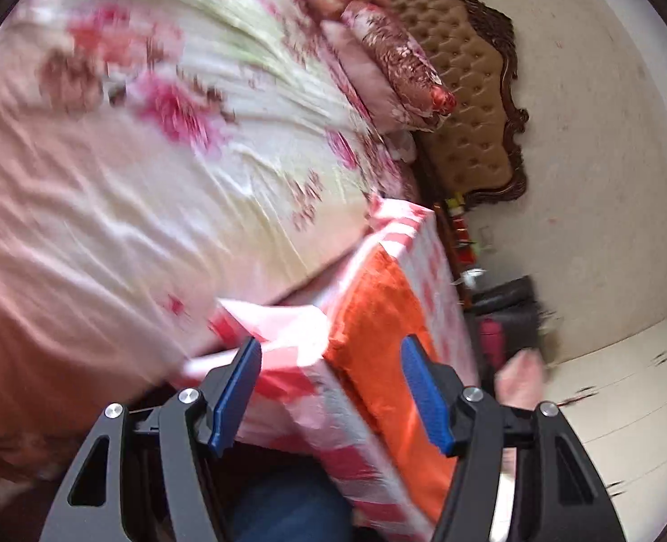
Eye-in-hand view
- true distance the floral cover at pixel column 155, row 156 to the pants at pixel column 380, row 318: 26.8 centimeters
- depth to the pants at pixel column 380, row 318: 24.1 centimeters
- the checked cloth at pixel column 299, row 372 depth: 17.2 centimeters
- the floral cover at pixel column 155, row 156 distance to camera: 21.4 centimeters
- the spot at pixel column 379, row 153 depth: 96.2 centimeters
